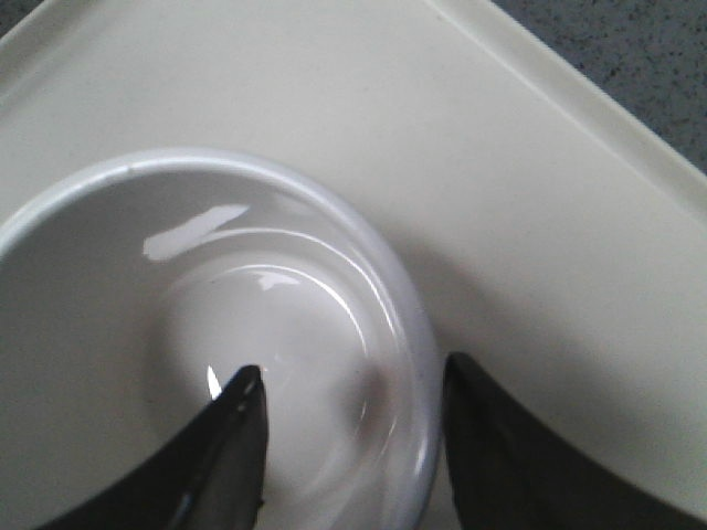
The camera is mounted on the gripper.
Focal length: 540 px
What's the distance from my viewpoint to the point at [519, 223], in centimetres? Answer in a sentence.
Relative to the camera, the point at [519, 223] sits at a depth of 19.3cm.
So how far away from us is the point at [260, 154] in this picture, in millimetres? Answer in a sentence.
The point at [260, 154] has a depth from the camera of 197mm.
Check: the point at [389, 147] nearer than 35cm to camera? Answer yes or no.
Yes.
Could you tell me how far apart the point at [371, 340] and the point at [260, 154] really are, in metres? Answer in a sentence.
Between the point at [371, 340] and the point at [260, 154], the distance is 0.078m.
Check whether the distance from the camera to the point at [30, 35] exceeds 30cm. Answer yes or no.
No.
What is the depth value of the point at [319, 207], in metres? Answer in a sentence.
The point at [319, 207] is at a depth of 0.115m.
